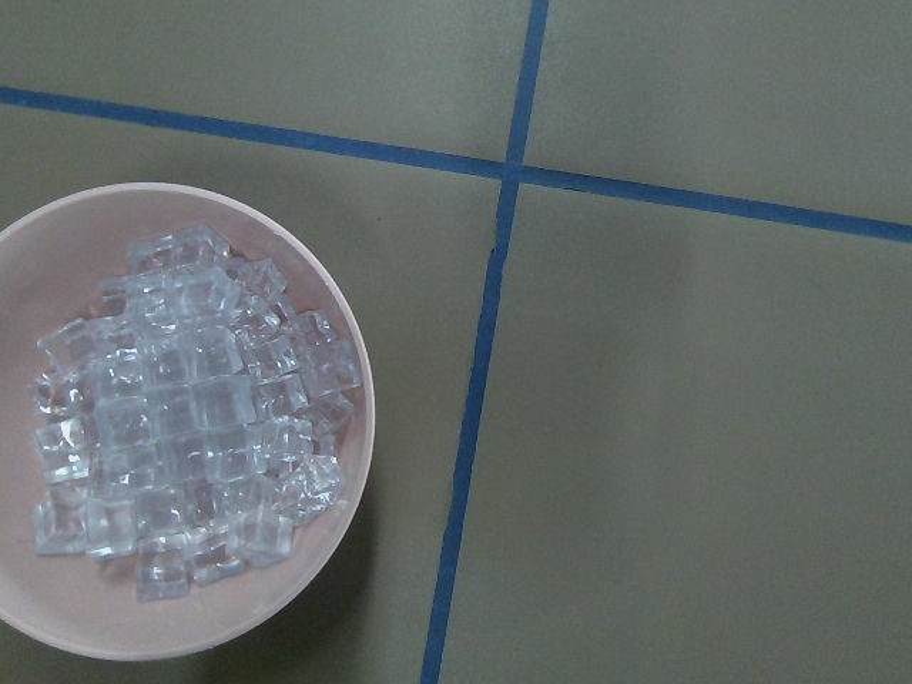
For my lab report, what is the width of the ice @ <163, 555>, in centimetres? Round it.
2

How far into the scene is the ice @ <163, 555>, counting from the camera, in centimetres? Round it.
32

